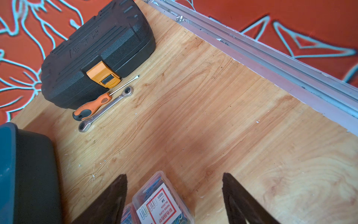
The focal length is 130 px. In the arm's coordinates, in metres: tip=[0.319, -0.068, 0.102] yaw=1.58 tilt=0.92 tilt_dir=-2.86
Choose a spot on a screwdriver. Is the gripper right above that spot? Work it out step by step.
Screwdriver: pixel (93, 107)
Going straight down, the gripper lands at: (197, 175)
Offset right in the picture ≈ -0.202 m
Offset up in the picture ≈ 0.113 m
Picture right, in the arm's axes = (cos(yaw), sin(yaw)) = (cos(1.58), sin(1.58)) = (-0.009, 1.000)
Picture up, in the arm's axes = (-sin(yaw), cos(yaw)) = (-1.000, -0.009)
Move = offset right · picture right + offset up · picture up = -0.202 · (-0.009, 1.000) + 0.113 · (-1.000, -0.009) = (-0.111, -0.203) m
Goal = tip + move = (0.319, -0.068) + (-0.111, -0.203) = (0.208, -0.271) m
Length of the move = √((-0.111)² + (-0.203)²) = 0.231 m
Lined up (within 0.02 m)? 0.231 ≥ 0.02, so no
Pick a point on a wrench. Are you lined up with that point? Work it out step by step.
Wrench: pixel (104, 109)
Going straight down, the gripper lands at: (197, 175)
Offset right in the picture ≈ -0.183 m
Offset up in the picture ≈ 0.112 m
Picture right, in the arm's axes = (cos(yaw), sin(yaw)) = (cos(1.58), sin(1.58)) = (-0.009, 1.000)
Picture up, in the arm's axes = (-sin(yaw), cos(yaw)) = (-1.000, -0.009)
Move = offset right · picture right + offset up · picture up = -0.183 · (-0.009, 1.000) + 0.112 · (-1.000, -0.009) = (-0.110, -0.184) m
Goal = tip + move = (0.319, -0.068) + (-0.110, -0.184) = (0.209, -0.252) m
Length of the move = √((-0.110)² + (-0.184)²) = 0.214 m
Lined up (within 0.02 m)? 0.214 ≥ 0.02, so no
